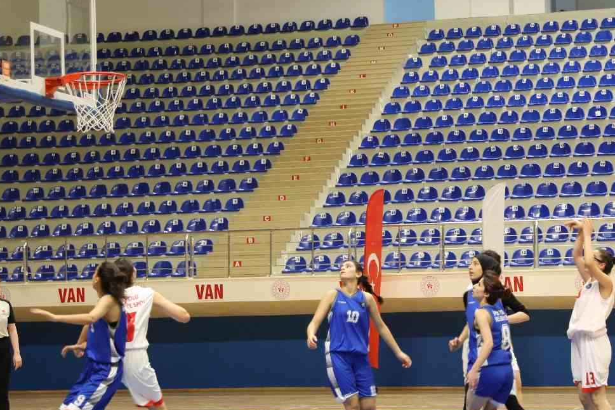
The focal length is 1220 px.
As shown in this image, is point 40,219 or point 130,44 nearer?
point 40,219

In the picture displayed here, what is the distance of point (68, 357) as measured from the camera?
84.0 feet

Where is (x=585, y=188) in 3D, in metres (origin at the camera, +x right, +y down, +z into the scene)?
(5.45, -0.33, 23.68)

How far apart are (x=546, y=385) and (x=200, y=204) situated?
8546mm

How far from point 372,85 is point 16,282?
975 cm

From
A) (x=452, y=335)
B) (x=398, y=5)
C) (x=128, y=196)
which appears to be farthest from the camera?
(x=398, y=5)

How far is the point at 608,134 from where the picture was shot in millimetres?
25123

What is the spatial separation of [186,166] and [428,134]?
5562 millimetres

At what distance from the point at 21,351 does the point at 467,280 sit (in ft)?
32.4

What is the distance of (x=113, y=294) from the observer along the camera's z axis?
9.69 m

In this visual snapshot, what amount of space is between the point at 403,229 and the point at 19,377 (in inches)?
356

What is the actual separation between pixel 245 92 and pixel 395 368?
360 inches

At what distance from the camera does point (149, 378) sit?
32.9 feet

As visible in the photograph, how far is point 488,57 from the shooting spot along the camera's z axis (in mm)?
28599

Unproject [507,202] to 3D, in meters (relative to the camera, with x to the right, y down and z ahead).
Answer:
(3.91, -0.06, 23.69)

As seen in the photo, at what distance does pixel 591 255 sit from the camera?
34.1 feet

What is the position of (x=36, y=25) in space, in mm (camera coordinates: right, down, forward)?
(-4041, -2677, 18288)

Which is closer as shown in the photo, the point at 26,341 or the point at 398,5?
the point at 26,341

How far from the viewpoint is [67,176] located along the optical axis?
2826 cm

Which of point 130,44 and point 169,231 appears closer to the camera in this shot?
point 169,231

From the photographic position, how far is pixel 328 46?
31.0m

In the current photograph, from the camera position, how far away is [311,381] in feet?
78.4

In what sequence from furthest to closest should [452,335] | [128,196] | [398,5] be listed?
[398,5]
[128,196]
[452,335]
